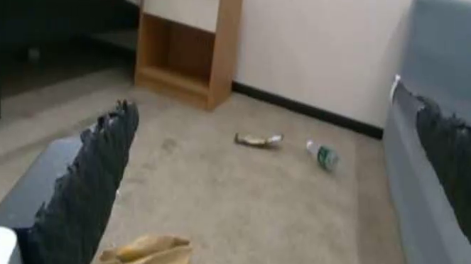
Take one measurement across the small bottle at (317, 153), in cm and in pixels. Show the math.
True size ≈ 15.3 cm
Edges: (306, 147), (337, 164)
Size in pixels = sqrt((337 - 306)^2 + (164 - 147)^2) = 35 px
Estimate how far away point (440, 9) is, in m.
1.561
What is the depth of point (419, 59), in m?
1.605
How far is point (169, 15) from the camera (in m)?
1.605
